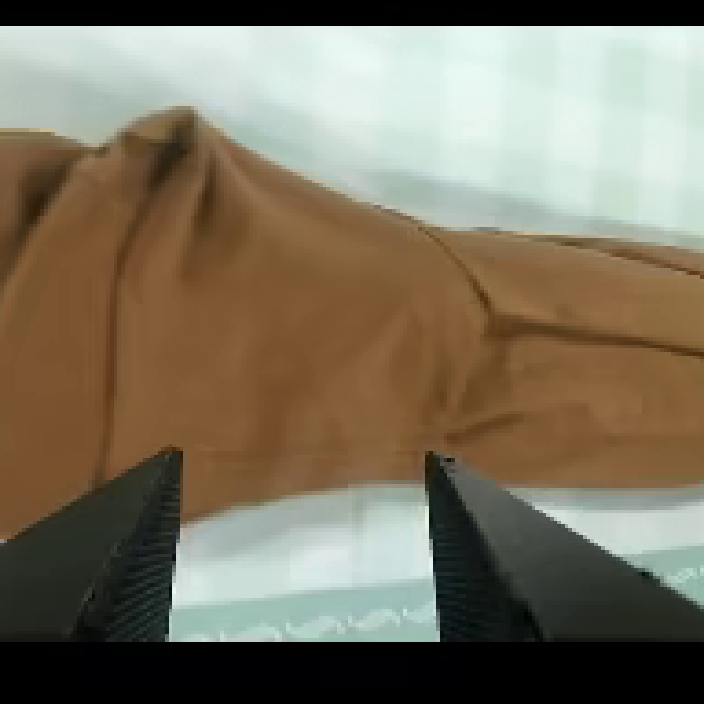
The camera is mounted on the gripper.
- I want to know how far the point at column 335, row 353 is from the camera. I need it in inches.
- Somewhere near 16.5 in.
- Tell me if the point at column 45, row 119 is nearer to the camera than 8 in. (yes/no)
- No
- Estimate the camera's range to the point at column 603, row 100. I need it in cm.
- 52.5 cm.
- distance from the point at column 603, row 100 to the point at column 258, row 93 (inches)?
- Close to 9.0 in.
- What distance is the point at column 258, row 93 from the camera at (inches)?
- Close to 15.8 in.
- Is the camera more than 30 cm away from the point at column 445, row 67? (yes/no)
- Yes
